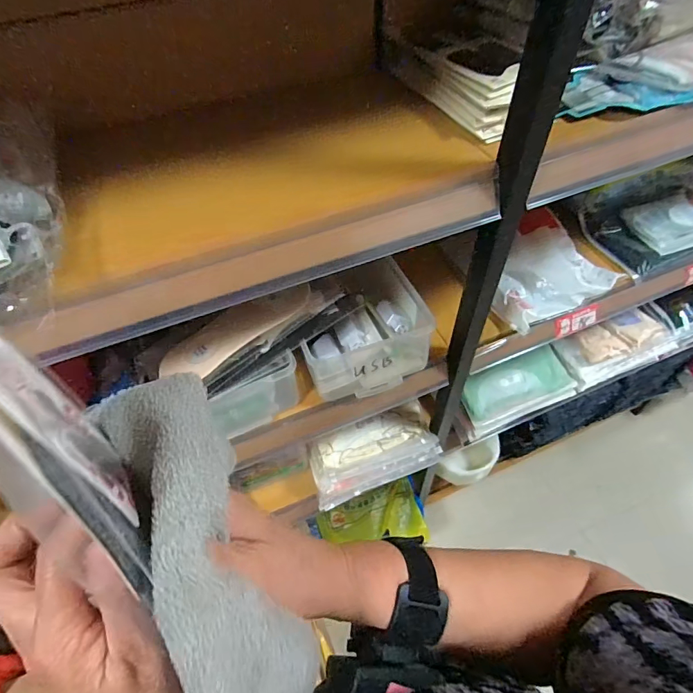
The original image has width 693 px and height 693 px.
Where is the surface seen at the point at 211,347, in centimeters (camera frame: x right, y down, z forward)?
(-16.7, 0.1, 53.8)

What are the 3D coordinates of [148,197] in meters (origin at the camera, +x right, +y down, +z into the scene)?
(-0.218, -0.164, 0.482)

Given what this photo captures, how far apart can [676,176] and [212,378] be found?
1.040 m

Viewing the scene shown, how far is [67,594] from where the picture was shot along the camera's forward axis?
0.197 m

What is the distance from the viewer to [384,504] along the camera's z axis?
122.9 cm

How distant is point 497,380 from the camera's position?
100.4 centimetres

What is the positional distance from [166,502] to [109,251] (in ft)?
1.000

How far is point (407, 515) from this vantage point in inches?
48.74

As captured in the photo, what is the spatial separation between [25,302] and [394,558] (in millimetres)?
327

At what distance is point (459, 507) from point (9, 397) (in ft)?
4.627

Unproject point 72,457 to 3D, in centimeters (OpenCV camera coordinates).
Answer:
(-10.4, 4.2, 16.6)

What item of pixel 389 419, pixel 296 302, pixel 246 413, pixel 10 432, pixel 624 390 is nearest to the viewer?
pixel 10 432

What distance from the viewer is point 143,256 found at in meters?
0.409

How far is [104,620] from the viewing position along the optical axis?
0.654ft

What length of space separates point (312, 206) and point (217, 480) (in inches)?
13.94

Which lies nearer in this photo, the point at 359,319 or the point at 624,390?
the point at 359,319

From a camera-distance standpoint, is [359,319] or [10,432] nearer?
[10,432]

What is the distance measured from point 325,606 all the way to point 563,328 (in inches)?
28.11

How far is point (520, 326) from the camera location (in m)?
0.728

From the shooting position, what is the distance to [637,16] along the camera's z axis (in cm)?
52.8

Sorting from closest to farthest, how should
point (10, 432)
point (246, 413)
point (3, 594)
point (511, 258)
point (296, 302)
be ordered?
point (10, 432)
point (3, 594)
point (296, 302)
point (246, 413)
point (511, 258)

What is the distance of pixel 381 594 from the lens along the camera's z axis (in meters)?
0.257

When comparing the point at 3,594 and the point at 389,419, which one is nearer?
the point at 3,594
